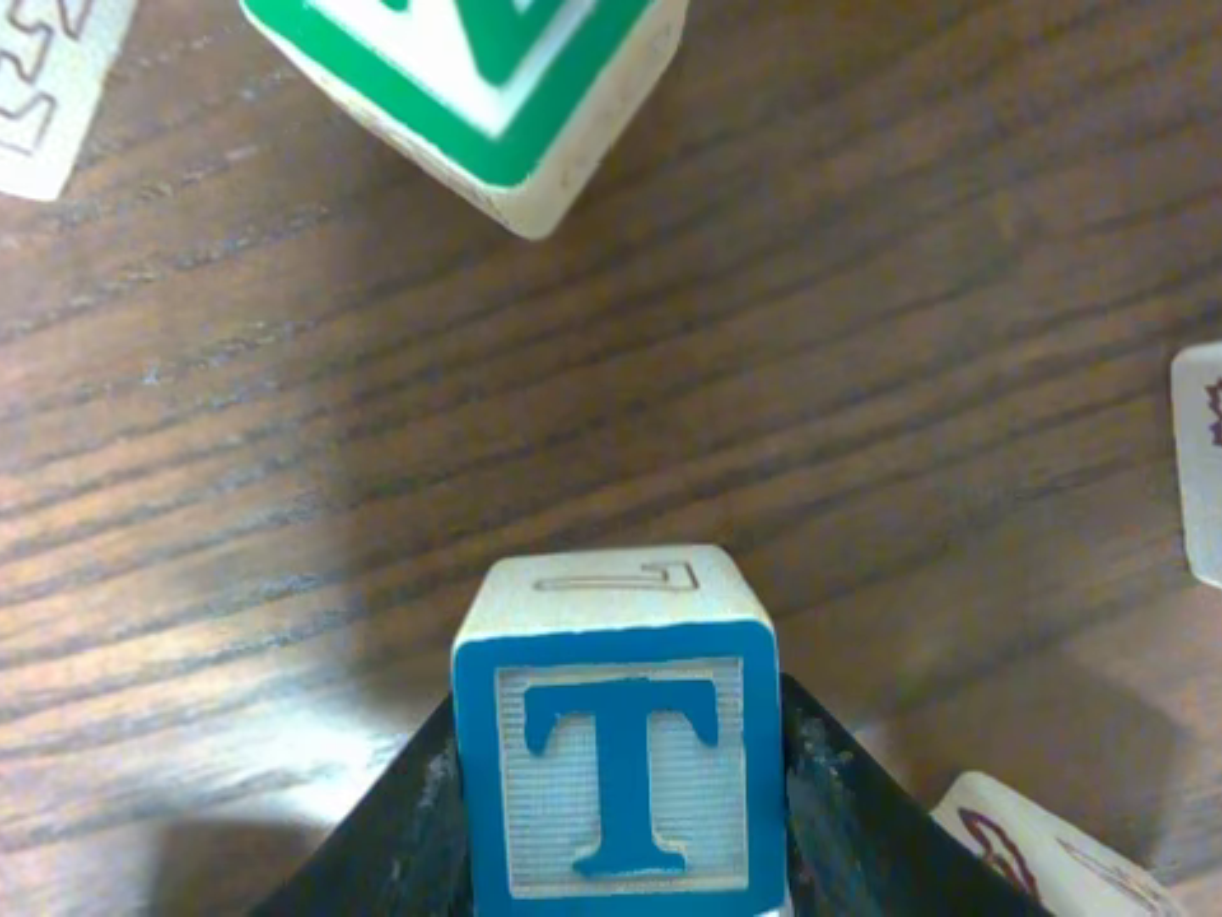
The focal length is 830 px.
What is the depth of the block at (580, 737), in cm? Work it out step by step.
Physical span: about 3.1 cm
Opposite edges: (458, 744), (781, 727)
Span in pixels = sqrt((781 - 458)^2 + (744 - 727)^2) = 323 px
Distance = focal length * physical span / span in pixels = 830 * 3.1 / 323 = 8.0 cm
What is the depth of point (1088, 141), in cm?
9.9
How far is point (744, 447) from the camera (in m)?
0.103
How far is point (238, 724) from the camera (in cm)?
10.7
